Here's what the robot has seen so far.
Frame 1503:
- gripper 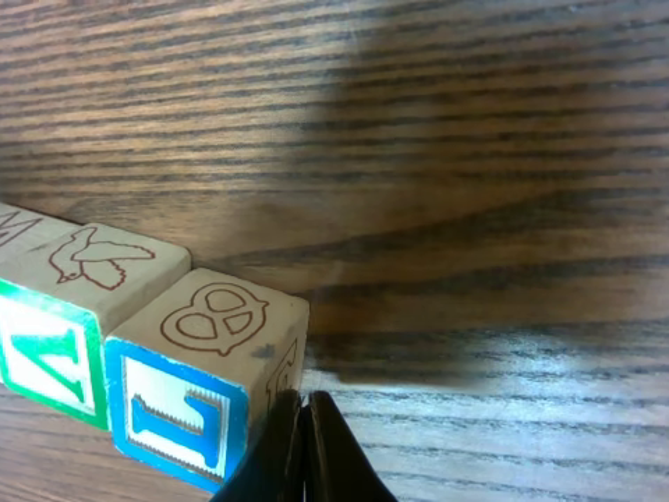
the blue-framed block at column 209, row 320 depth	88 millimetres.
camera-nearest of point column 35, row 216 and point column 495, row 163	Point column 495, row 163.
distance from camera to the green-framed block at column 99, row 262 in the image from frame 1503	93 millimetres.
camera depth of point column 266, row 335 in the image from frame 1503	86 millimetres.
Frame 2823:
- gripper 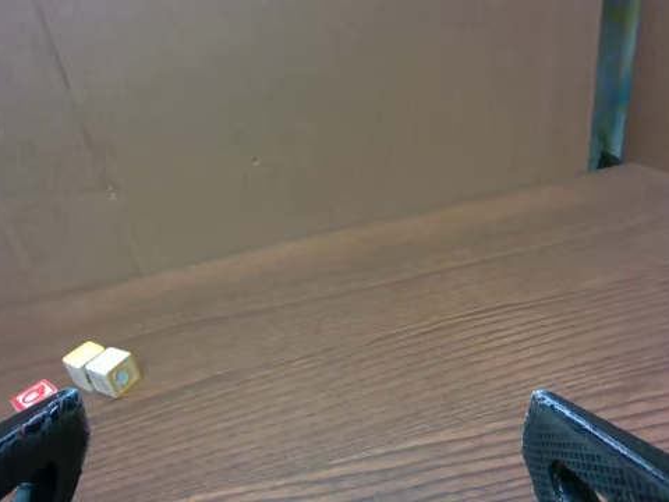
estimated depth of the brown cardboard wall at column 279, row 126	576 millimetres.
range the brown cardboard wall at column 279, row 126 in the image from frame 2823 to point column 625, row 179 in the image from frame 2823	472 millimetres.
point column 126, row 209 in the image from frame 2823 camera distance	579 millimetres.
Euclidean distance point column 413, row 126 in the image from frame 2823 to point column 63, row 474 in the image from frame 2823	589 millimetres.
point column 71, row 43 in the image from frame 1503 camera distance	92 millimetres.
